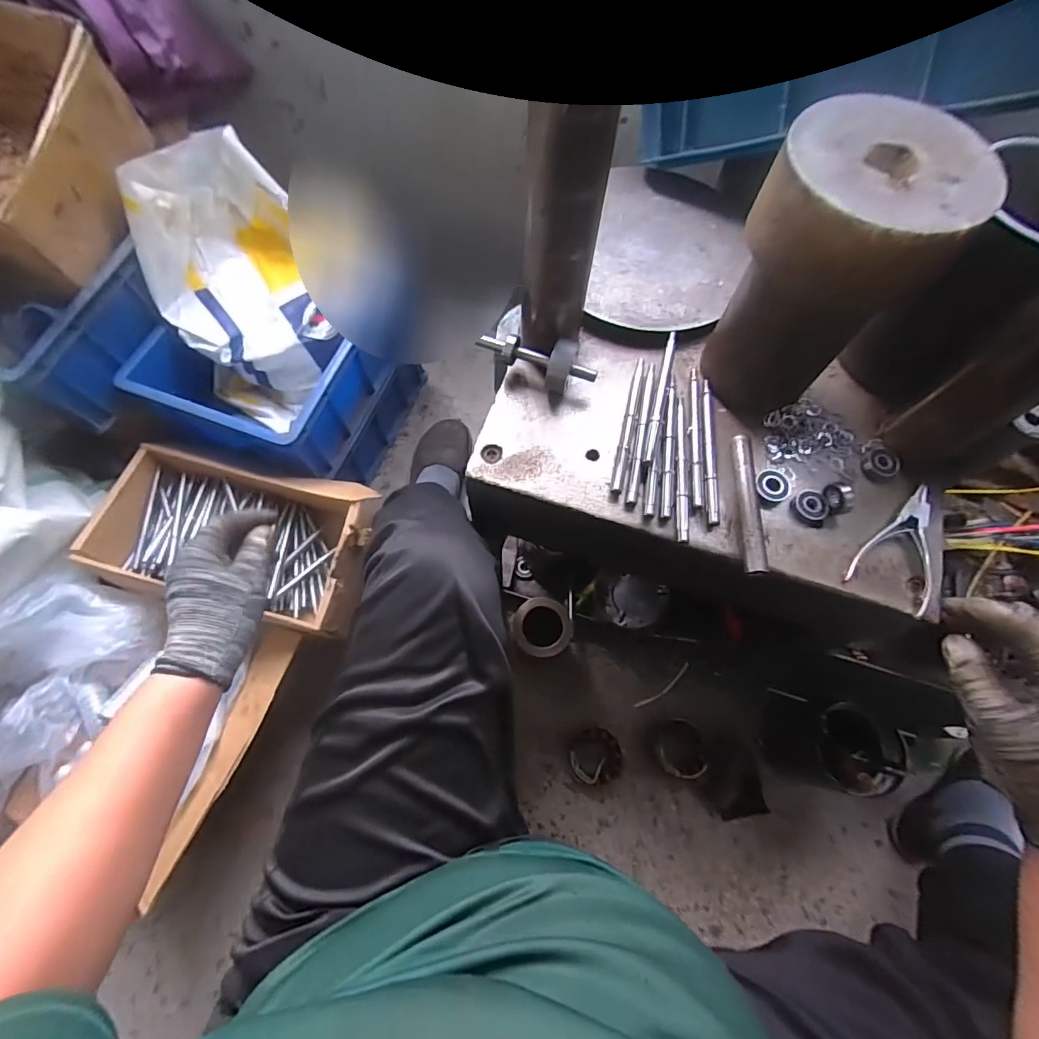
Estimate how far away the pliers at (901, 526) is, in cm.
46.6
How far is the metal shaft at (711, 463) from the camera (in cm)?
49.7
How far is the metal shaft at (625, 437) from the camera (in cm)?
51.0
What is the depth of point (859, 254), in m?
0.37
